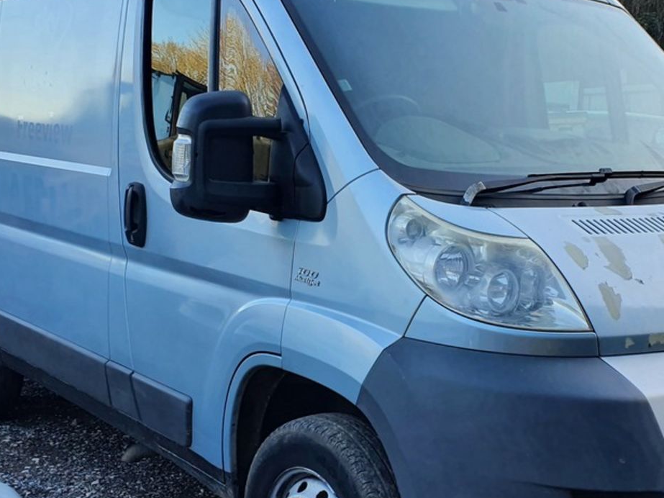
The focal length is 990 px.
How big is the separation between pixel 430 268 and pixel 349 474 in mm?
630

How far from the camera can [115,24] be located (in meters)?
3.94

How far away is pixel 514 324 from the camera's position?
249cm

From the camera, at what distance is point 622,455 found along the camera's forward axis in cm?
237

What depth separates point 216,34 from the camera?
3448mm

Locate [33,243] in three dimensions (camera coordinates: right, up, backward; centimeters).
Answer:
(-133, 2, -457)

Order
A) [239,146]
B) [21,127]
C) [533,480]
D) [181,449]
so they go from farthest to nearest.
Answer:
[21,127] > [181,449] > [239,146] > [533,480]

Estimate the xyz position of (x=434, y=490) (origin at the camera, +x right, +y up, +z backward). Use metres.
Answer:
(0.27, -0.63, -2.53)

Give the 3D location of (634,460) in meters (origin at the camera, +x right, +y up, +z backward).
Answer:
(0.75, -0.52, -2.37)

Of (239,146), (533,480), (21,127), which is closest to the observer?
(533,480)

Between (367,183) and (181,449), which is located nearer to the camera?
(367,183)

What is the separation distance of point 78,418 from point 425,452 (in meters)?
3.52

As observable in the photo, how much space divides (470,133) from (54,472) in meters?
2.83

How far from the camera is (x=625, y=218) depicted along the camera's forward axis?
9.13ft

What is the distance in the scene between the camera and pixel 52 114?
4357 mm

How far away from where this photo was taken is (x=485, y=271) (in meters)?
2.55

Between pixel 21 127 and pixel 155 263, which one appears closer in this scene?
pixel 155 263

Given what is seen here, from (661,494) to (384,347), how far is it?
31.8 inches

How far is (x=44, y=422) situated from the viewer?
553 centimetres

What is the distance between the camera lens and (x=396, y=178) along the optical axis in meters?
2.78

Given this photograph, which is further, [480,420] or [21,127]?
[21,127]

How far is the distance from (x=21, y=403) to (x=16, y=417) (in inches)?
8.1

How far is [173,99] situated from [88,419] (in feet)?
8.44
